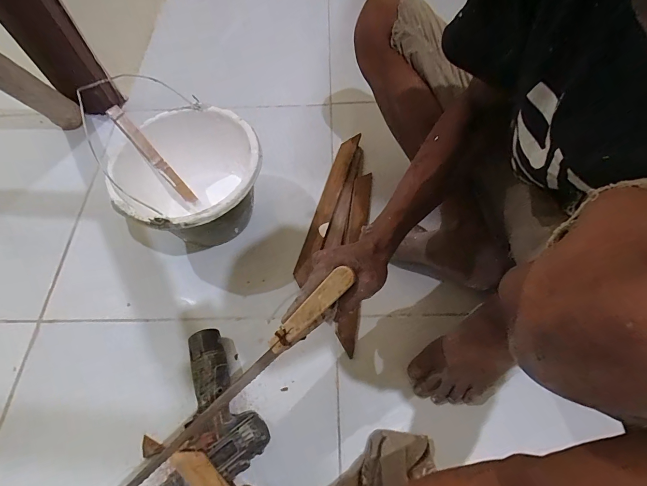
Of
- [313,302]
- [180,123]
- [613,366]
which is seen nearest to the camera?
[613,366]

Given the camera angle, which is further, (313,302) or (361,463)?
(361,463)

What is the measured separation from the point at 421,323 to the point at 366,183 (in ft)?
0.903

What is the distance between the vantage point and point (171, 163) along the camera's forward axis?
2.046ft

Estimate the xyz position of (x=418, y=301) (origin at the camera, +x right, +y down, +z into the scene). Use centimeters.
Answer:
(15.7, 9.7, 57.5)

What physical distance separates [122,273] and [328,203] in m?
0.389

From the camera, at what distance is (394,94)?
527 millimetres

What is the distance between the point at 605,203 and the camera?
0.158 metres

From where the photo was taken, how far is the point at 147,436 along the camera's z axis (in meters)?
0.491

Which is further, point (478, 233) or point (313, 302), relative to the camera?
point (478, 233)

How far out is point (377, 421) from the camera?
494mm

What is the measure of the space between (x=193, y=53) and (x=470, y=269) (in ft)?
3.292

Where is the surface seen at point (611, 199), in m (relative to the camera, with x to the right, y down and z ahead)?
(0.130, -0.020, 0.157)

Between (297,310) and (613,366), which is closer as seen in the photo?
(613,366)

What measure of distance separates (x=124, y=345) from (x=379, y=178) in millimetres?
621

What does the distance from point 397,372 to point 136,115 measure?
31.02 inches

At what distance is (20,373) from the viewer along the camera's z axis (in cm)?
52.8

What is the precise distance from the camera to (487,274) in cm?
52.8

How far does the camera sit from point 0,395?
0.518 metres

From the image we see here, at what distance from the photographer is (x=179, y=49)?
1006mm

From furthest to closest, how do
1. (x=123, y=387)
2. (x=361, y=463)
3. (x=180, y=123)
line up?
(x=180, y=123) > (x=123, y=387) > (x=361, y=463)

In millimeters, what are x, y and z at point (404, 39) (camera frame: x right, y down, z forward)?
(118, -297, 506)

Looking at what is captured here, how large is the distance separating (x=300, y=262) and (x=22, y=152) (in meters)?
0.719
